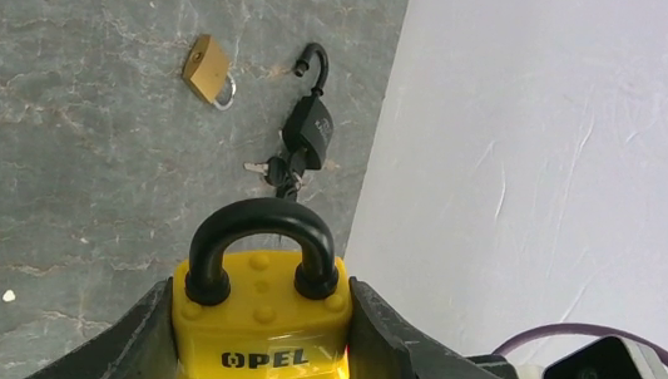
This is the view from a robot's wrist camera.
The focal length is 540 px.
Could you estimate how far the yellow padlock @ (262, 341) is from the camera?
A. 26.6 cm B. 55.5 cm C. 12.7 cm D. 115.8 cm
C. 12.7 cm
Camera distance of the brass padlock @ (204, 67)?
A. 17.7 cm B. 79.2 cm C. 37.5 cm
C. 37.5 cm
Tell me how far into the scene pixel (266, 226) sits, measured from the camera.
A. 19.5 cm B. 11.6 cm
B. 11.6 cm
depth of pixel (415, 305)
A. 105.4 cm B. 70.4 cm C. 157.6 cm
B. 70.4 cm
